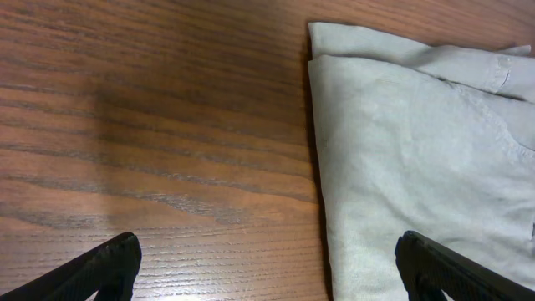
Please report the left/right offset of the cloth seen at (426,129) from the gripper. Report lengths in cm. Write numbers in words. Answer: thirteen centimetres right
What is the forward (approach-axis) distance from the jaw tips to the cloth, in cm? Write numbers in words. Answer: thirteen centimetres
